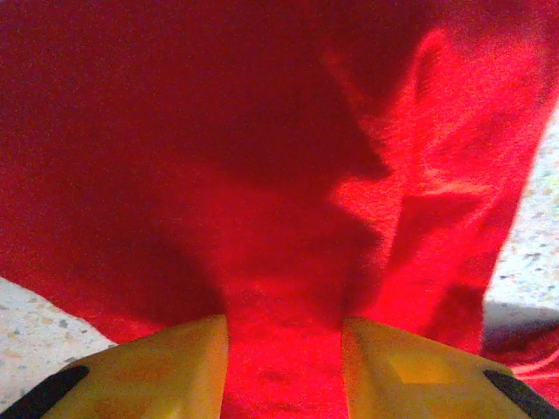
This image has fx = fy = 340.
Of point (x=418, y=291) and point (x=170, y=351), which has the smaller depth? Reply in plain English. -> Should be point (x=170, y=351).
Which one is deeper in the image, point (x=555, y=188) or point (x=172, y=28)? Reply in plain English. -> The farther one is point (x=555, y=188).
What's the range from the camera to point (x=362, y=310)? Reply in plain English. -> Around 4.0 inches.
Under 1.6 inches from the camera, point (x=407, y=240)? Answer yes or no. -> no
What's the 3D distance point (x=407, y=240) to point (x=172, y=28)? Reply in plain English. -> Best guess: 3.0 inches.
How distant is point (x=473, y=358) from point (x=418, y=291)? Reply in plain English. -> I'd say 1.5 inches.
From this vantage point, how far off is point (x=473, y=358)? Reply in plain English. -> Close to 2.6 inches.
